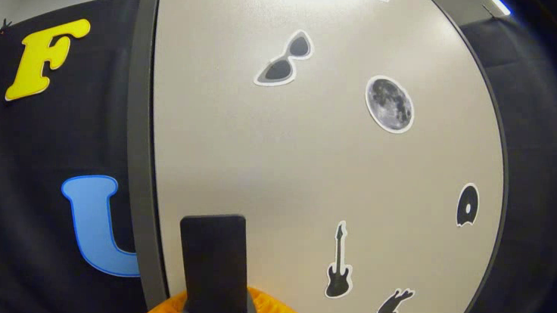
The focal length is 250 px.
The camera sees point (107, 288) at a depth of 44.9 cm.
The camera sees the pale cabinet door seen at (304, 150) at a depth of 15.1 cm.
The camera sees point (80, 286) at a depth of 42.3 cm.
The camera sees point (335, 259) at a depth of 14.9 cm.
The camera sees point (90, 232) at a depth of 47.2 cm.
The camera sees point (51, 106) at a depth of 46.7 cm.
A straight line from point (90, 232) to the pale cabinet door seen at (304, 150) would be 62.6 cm long.
